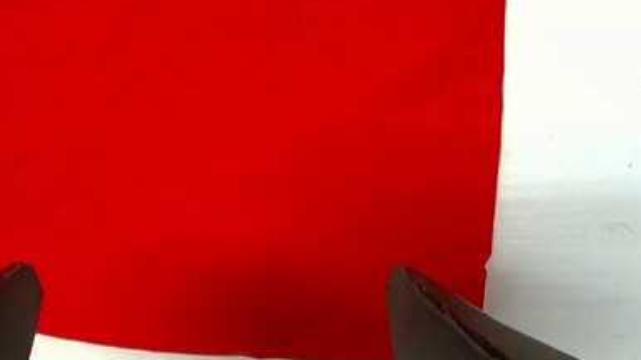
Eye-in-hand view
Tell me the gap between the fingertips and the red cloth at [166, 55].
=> The red cloth at [166, 55] is 11.8 centimetres away.
